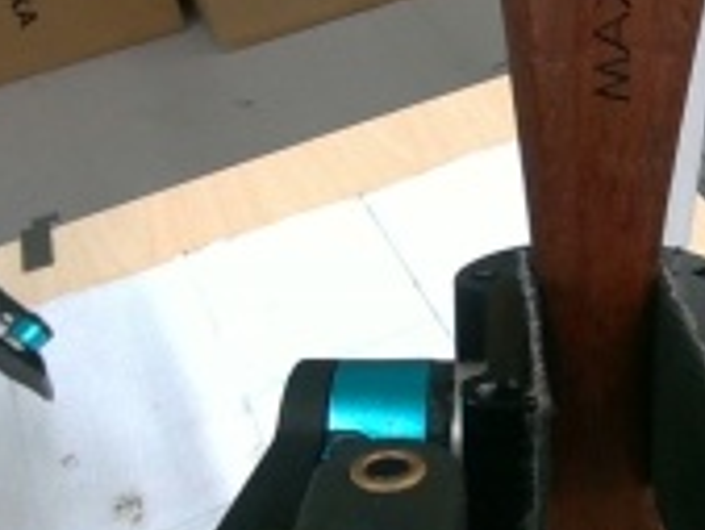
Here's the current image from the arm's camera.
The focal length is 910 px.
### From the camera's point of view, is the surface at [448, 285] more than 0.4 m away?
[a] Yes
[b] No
[a] Yes

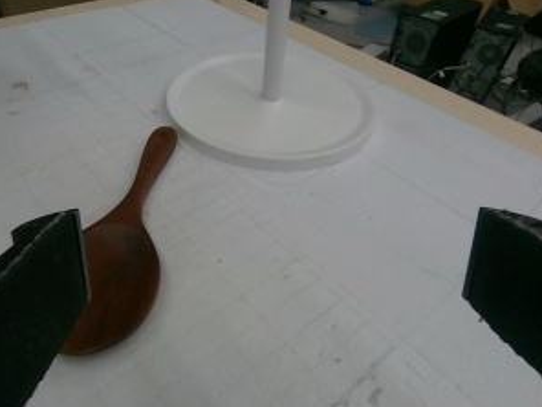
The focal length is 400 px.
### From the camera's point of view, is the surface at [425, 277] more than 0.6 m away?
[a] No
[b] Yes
[a] No

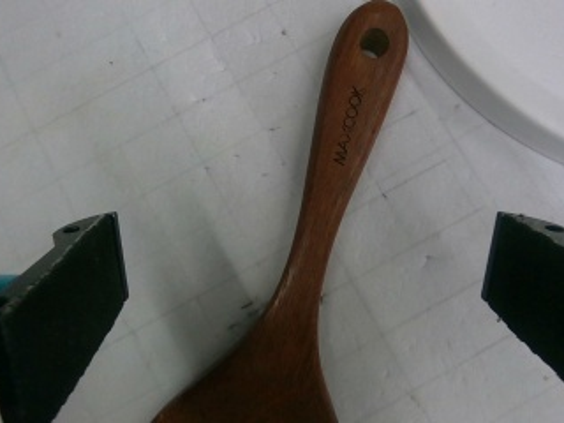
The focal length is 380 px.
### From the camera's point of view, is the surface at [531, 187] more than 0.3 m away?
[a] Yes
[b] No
[b] No

